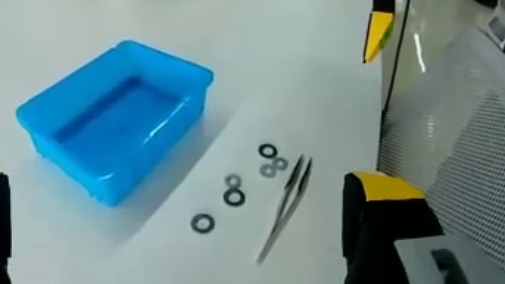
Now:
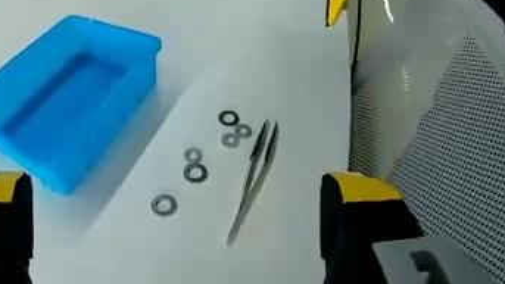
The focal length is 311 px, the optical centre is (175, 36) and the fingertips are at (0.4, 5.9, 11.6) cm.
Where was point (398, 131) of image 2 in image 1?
[420, 174]
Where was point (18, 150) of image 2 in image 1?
[68, 160]
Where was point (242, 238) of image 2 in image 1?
[271, 259]
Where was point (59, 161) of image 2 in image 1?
[108, 174]
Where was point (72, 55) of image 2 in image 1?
[125, 77]
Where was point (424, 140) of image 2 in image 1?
[442, 183]
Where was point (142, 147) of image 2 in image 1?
[186, 170]
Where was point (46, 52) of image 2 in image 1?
[101, 71]
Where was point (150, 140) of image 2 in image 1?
[195, 164]
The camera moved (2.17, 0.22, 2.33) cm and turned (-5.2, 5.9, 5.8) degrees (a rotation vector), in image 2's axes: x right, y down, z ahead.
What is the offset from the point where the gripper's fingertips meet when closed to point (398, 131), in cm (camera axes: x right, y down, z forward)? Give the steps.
Same point in image 1: (420, 174)
Lens distortion: too large to triangulate
Estimated depth ≈ 22.1 cm
Right of the camera ≈ 20.4 cm
Down from the camera ≈ 8.7 cm
From the fingertips = (right, down, depth) - fingertips = (20.4, 8.7, 22.1) - (0.4, 5.9, 11.6) = (20.0, 2.8, 10.5) cm
Would closing now pinch that exact spot? no
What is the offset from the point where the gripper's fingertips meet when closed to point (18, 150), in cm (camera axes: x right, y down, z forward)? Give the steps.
Same point in image 1: (68, 160)
Lens distortion: too large to triangulate
Estimated depth ≈ 18.8 cm
Right of the camera ≈ -11.0 cm
Down from the camera ≈ 8.0 cm
From the fingertips = (right, down, depth) - fingertips = (-11.0, 8.0, 18.8) - (0.4, 5.9, 11.6) = (-11.4, 2.1, 7.2) cm
Would closing now pinch that exact spot? no
